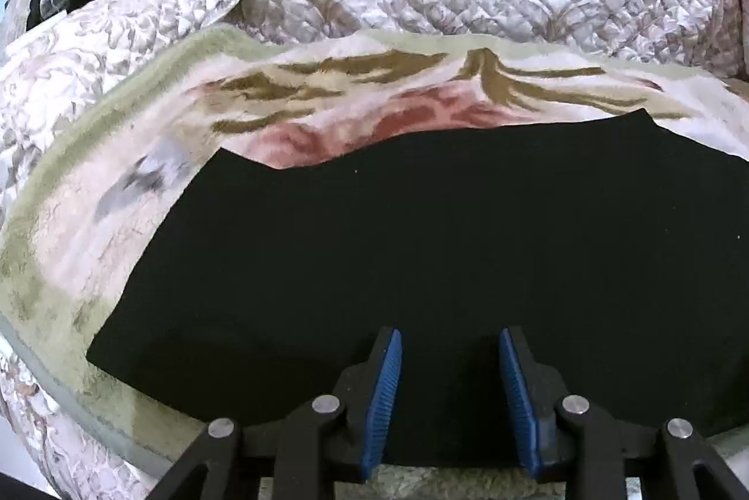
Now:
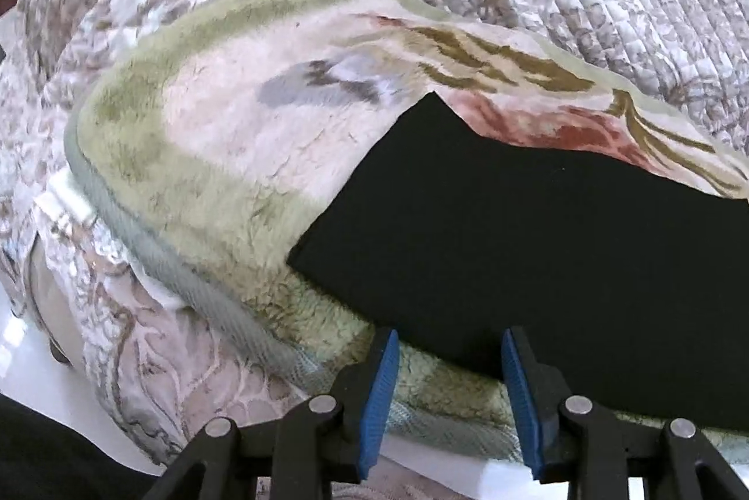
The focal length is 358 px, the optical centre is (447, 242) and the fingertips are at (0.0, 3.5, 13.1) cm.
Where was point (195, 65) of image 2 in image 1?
[49, 207]
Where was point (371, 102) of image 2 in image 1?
[153, 190]
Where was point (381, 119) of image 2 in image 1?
[164, 201]
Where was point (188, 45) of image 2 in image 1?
[41, 192]
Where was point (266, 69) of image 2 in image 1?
[105, 184]
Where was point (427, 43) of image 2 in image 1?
[229, 97]
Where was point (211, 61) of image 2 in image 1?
[61, 198]
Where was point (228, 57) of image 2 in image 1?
[73, 188]
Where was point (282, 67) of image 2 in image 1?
[117, 176]
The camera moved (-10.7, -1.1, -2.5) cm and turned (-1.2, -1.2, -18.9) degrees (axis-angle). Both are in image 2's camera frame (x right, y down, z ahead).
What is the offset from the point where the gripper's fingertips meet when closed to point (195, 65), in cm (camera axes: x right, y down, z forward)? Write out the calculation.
In image 1: (49, 207)
Lens distortion: too large to triangulate
Estimated depth ≈ 16.5 cm
Right of the camera ≈ -16.0 cm
Down from the camera ≈ -11.3 cm
From the fingertips = (right, down, depth) - fingertips = (-16.0, -11.3, 16.5) - (0.0, 3.5, 13.1) = (-16.0, -14.8, 3.4) cm
Between the fingers? no
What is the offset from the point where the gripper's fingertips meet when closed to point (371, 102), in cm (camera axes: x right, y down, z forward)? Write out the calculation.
In image 1: (153, 190)
Lens distortion: too large to triangulate
Estimated depth ≈ 18.5 cm
Right of the camera ≈ -4.2 cm
Down from the camera ≈ -7.7 cm
From the fingertips = (right, down, depth) - fingertips = (-4.2, -7.7, 18.5) - (0.0, 3.5, 13.1) = (-4.2, -11.2, 5.4) cm
Between the fingers? no
